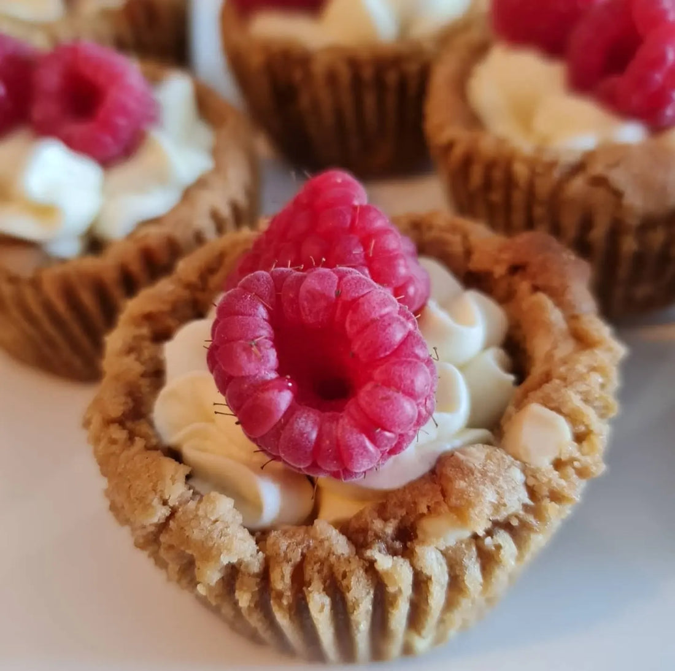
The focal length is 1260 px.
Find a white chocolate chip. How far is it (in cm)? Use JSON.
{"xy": [537, 435], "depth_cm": 15.1}
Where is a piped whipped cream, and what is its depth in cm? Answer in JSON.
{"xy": [291, 490], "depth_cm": 15.2}
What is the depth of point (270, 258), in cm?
15.9
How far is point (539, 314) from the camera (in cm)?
16.6
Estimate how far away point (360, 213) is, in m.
0.156
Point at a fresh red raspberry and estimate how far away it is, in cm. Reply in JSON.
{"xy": [323, 368], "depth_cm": 14.4}
